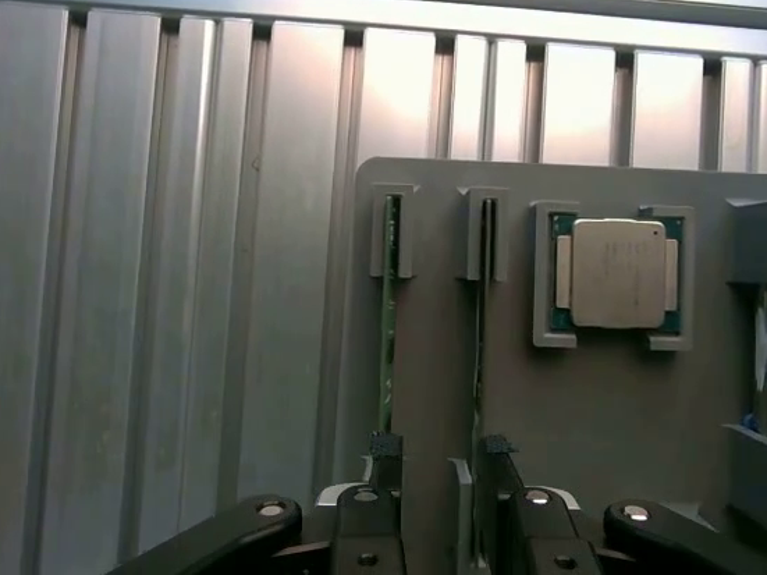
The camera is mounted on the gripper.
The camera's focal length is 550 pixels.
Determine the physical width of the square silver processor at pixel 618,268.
38mm.
